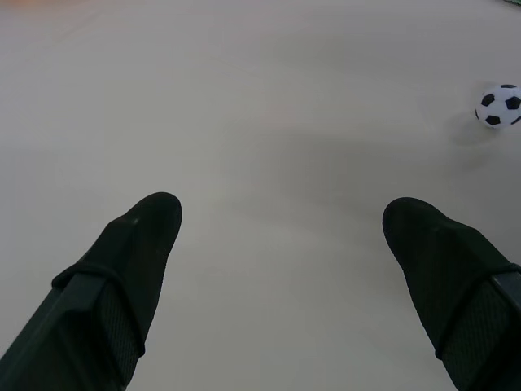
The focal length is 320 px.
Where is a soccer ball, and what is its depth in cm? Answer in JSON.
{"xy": [499, 106], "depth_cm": 16.5}
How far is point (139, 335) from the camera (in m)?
0.07
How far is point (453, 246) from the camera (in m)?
0.07
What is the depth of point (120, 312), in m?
0.07
